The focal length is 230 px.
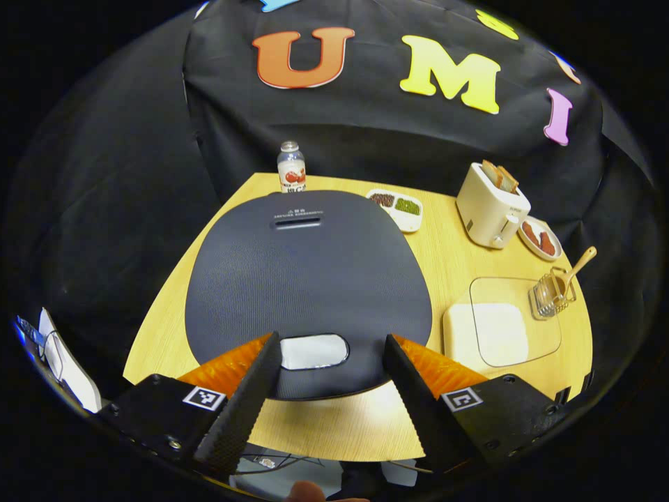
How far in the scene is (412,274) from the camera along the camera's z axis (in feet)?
0.585

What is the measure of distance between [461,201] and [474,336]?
1.413 ft

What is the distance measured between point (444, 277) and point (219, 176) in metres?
0.837

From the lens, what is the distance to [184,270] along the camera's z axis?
1.262 ft

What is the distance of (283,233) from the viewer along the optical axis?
0.207 m

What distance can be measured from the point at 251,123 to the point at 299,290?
693 millimetres

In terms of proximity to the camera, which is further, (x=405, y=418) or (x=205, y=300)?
(x=405, y=418)

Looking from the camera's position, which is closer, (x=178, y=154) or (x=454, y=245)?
(x=454, y=245)

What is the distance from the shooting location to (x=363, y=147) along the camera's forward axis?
0.619 m

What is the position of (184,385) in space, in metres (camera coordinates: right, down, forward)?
(-0.066, 0.065, 0.061)

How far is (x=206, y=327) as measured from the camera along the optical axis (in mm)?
141

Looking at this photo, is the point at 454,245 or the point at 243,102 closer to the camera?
the point at 454,245

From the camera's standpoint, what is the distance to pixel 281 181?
18.25 inches

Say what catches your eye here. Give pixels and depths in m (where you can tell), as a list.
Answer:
- pale lid button (313, 351): 0.135 m
- bottle (290, 167): 0.435 m
- wooden table (447, 258): 0.428 m
- dark rice cooker (307, 272): 0.179 m
- white toaster (492, 206): 0.373 m
- wire chopstick holder (550, 294)

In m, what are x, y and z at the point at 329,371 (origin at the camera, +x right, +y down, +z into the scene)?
(-0.004, 0.089, 0.126)

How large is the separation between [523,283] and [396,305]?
15.23 inches

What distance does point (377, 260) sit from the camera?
0.188 meters

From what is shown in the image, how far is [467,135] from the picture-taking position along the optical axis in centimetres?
51.8
